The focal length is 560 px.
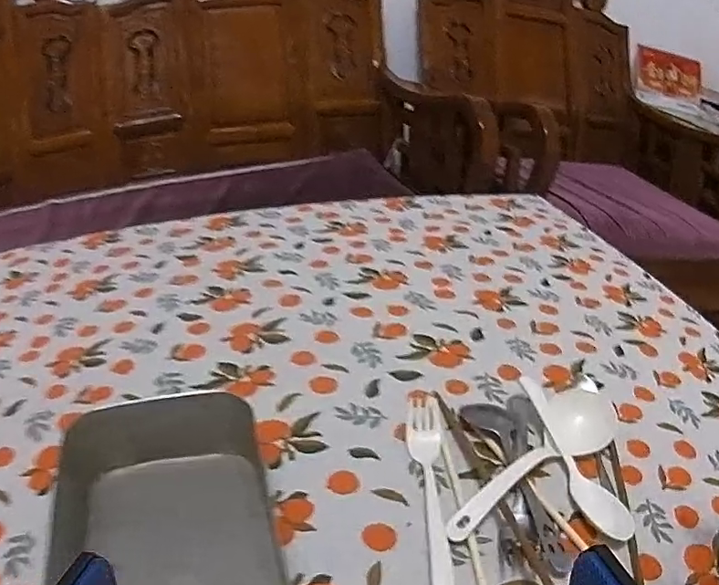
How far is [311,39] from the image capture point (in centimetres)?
132.2

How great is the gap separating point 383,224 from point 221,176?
0.643 m

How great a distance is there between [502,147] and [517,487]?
34.51 inches

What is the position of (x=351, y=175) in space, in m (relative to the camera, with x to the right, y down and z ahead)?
(-0.017, -0.268, 1.266)

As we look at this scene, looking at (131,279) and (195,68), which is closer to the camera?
(131,279)

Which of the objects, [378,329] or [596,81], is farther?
[596,81]

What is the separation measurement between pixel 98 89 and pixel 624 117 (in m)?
1.495

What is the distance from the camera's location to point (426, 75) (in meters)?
1.441

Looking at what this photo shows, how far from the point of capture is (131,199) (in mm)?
1148

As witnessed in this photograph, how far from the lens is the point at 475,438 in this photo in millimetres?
394

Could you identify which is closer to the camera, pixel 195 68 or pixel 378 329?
pixel 378 329

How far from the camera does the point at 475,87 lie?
1468mm

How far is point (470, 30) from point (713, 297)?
3.071 feet

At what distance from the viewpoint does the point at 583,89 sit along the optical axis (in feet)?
5.032

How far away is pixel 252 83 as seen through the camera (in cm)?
131.0

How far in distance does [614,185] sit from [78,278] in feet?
4.138

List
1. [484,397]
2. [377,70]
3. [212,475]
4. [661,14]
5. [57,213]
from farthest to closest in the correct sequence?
[661,14]
[377,70]
[57,213]
[484,397]
[212,475]

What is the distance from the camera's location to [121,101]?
4.045ft

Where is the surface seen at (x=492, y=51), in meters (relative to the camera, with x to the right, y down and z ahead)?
(0.368, -0.689, 1.450)

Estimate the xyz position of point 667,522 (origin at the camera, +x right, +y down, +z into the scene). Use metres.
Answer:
(0.215, 0.148, 0.320)

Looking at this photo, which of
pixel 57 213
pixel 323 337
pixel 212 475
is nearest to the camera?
pixel 212 475

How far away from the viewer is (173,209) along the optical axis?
1.101m

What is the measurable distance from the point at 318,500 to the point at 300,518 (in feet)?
0.061
